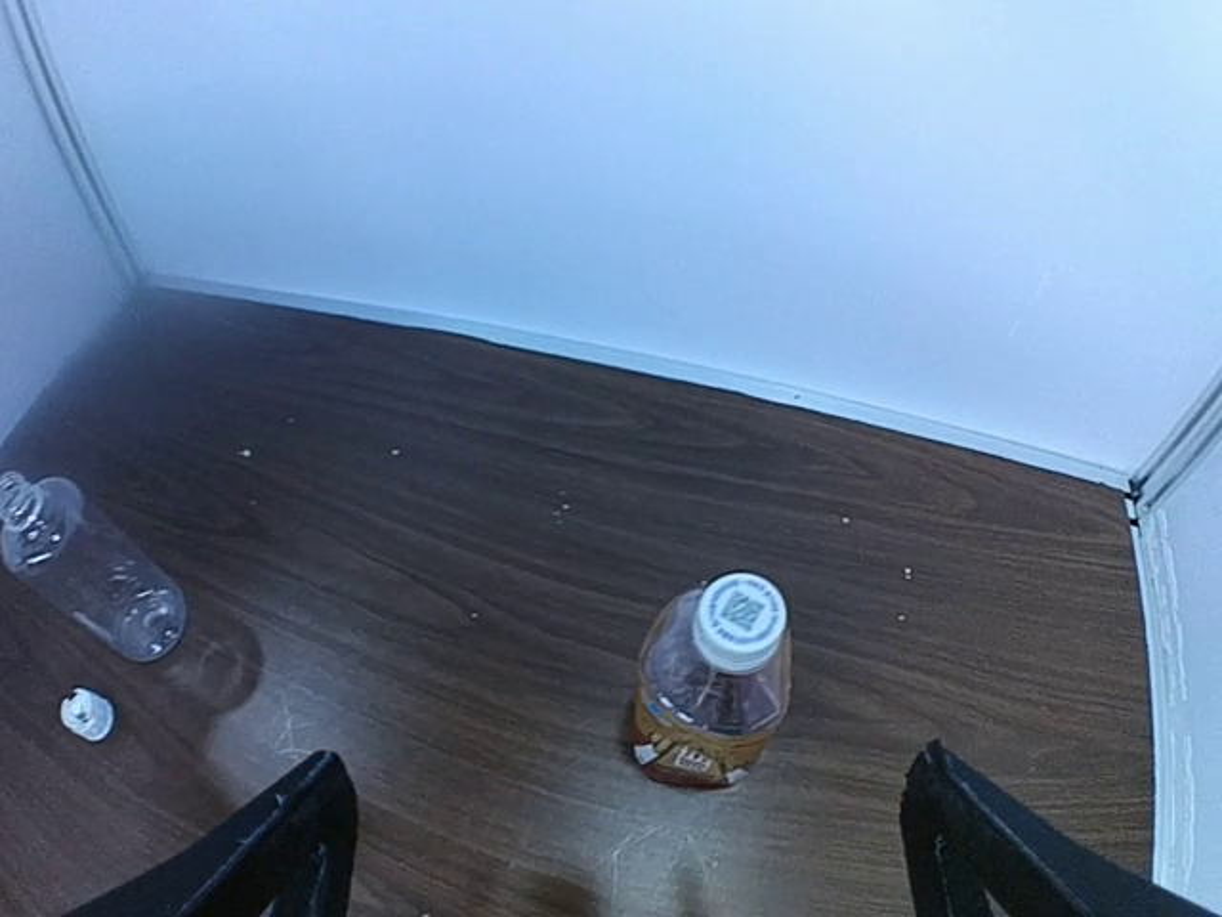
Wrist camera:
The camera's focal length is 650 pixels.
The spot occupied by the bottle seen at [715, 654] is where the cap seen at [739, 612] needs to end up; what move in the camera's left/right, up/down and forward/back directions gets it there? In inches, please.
0.3 inches left; 0.6 inches down; 0.1 inches forward
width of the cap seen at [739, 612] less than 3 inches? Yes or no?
Yes
